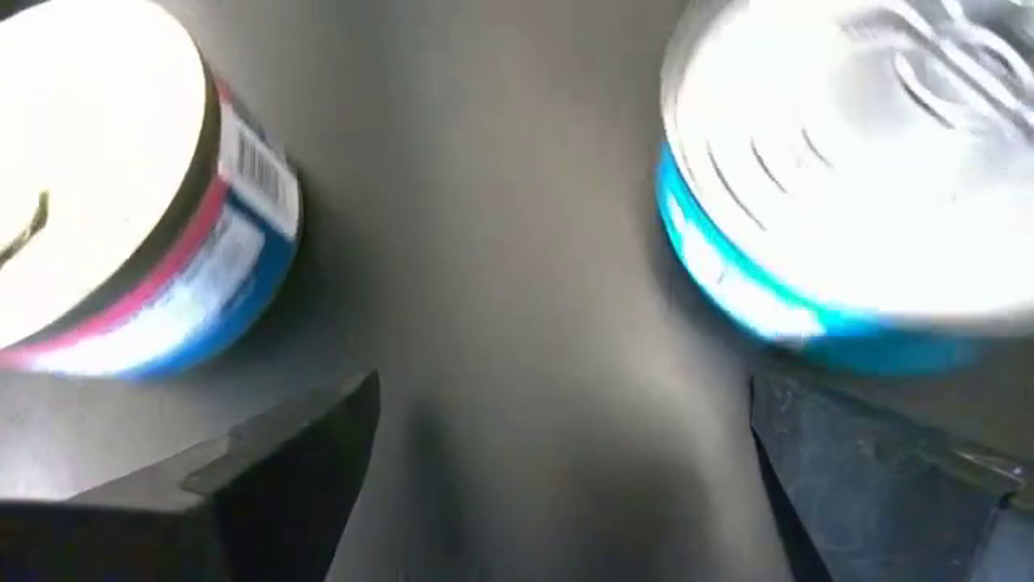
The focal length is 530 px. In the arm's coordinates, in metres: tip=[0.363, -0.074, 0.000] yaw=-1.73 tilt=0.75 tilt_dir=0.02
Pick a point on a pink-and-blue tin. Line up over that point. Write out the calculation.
Pink-and-blue tin: pixel (112, 193)
Going straight down, the gripper lands at: (571, 391)
Error right in the picture ≈ -0.079 m
Error up in the picture ≈ 0.029 m
Picture right, in the arm's axes = (cos(yaw), sin(yaw)) = (cos(-1.73), sin(-1.73)) = (-0.159, -0.987)
Picture up, in the arm's axes = (-sin(yaw), cos(yaw)) = (0.987, -0.159)
Move = error right × picture right + error up × picture up = -0.079 × (-0.159, -0.987) + 0.029 × (0.987, -0.159) = (0.041, 0.073) m
New position = tip + move = (0.363, -0.074) + (0.041, 0.073) = (0.404, -0.001) m
Length of the move = √(0.041² + 0.073²) = 0.084 m
Lined up to begin with (within 0.02 m)? 0.084 ≥ 0.02, so no
